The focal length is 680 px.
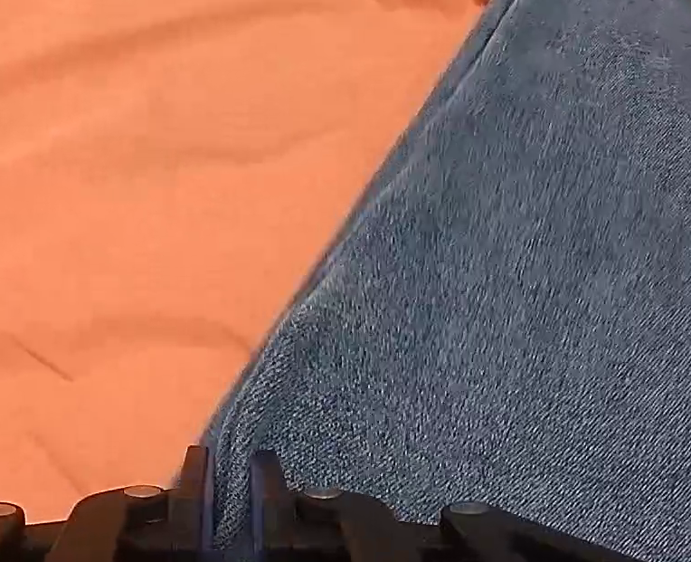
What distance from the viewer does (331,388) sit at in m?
0.15

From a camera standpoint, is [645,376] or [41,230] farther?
[41,230]

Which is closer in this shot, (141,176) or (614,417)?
(614,417)

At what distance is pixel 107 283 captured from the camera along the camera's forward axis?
0.20m

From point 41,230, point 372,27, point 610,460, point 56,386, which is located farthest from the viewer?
point 372,27

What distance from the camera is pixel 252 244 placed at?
7.77 inches

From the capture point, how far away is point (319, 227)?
0.20 metres

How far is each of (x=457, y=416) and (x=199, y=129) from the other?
0.474ft

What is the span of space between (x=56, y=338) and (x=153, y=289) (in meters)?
0.03

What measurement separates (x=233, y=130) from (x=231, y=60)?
0.146 ft

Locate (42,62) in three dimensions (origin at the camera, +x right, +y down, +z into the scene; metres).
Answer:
(-0.140, -0.105, 0.279)

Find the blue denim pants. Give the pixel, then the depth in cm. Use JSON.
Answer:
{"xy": [644, 255], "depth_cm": 16.7}

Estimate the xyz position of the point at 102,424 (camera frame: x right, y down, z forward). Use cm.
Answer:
(-6.6, 4.0, 17.1)

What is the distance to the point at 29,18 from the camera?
0.31 metres

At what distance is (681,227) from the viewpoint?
0.17 m

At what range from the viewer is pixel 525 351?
0.16 meters

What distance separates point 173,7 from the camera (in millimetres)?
287

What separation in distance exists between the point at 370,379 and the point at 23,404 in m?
0.10
